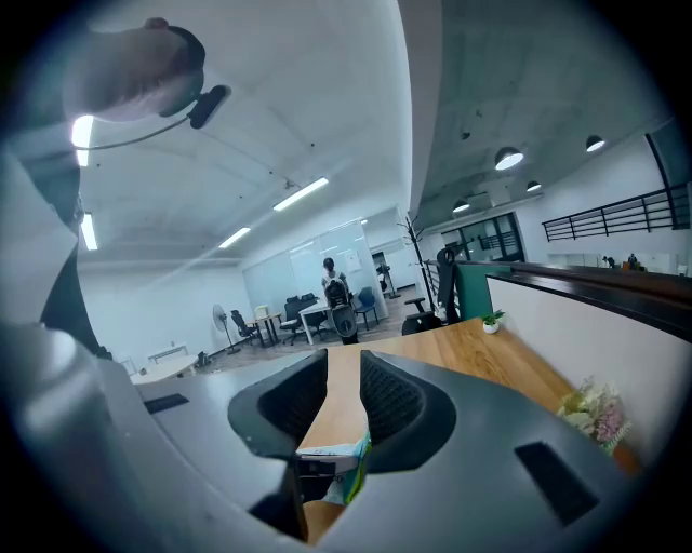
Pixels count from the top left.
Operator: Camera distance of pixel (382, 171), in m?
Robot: Roughly 3.59 meters.
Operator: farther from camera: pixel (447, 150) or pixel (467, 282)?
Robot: Pixel (447, 150).
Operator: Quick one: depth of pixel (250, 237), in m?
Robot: Roughly 5.32 meters.
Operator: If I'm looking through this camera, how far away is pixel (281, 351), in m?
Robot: Roughly 3.43 meters.
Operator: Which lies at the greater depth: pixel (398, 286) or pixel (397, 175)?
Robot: Pixel (398, 286).
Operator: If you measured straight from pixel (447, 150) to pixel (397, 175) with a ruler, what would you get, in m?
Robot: Roughly 1.39 meters.
